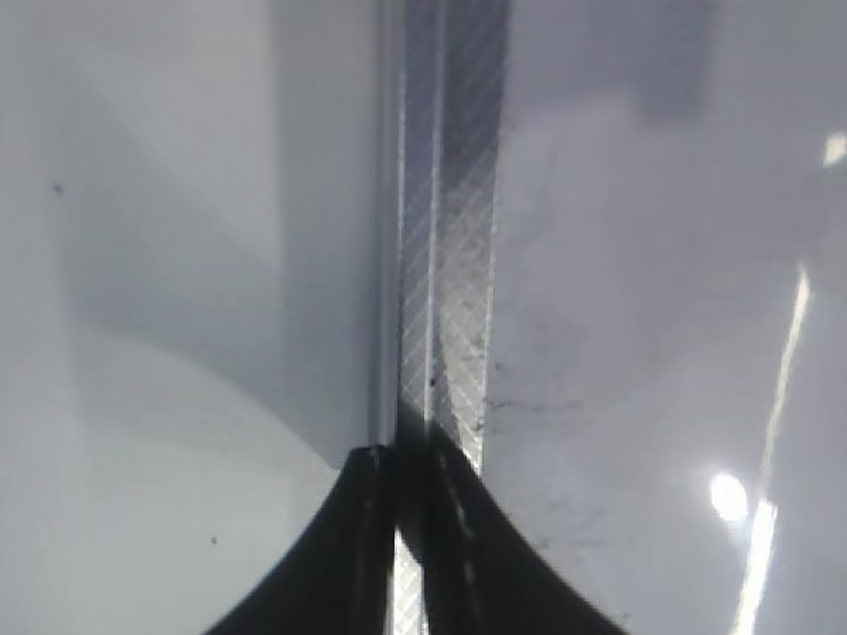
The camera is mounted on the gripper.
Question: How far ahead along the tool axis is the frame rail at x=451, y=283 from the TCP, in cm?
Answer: 1.7 centimetres

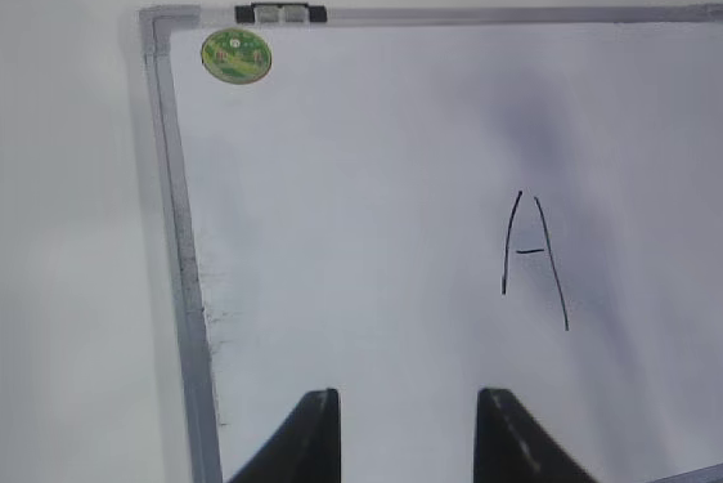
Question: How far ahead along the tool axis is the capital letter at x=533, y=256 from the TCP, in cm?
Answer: 38.1 centimetres

